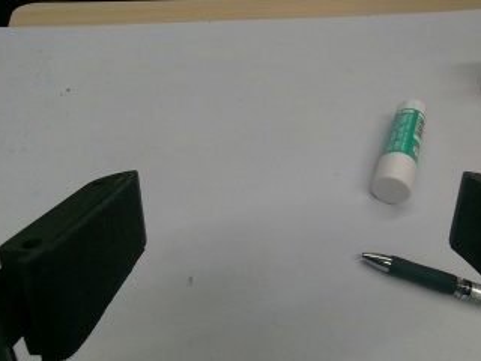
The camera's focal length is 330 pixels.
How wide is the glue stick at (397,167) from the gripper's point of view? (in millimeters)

Maybe 22 millimeters.

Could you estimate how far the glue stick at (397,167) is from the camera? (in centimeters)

21.8 centimeters from the camera.

